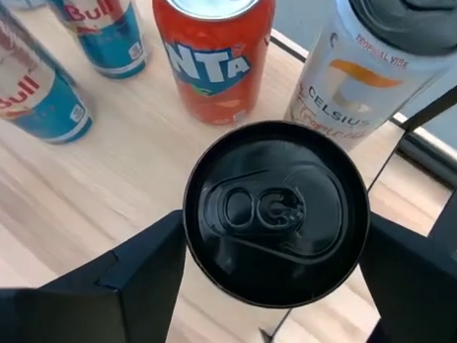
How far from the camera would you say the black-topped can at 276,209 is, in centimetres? Its depth is about 9.7cm.
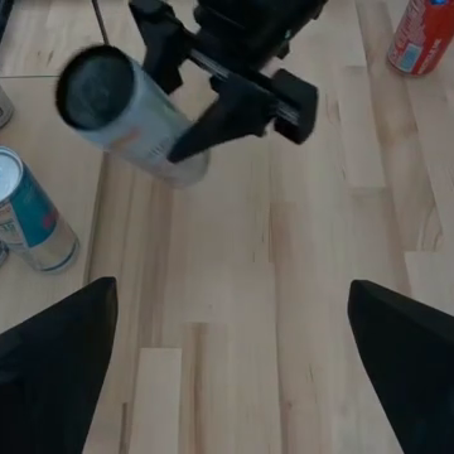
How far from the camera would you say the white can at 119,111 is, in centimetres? Its depth is about 24.1cm.
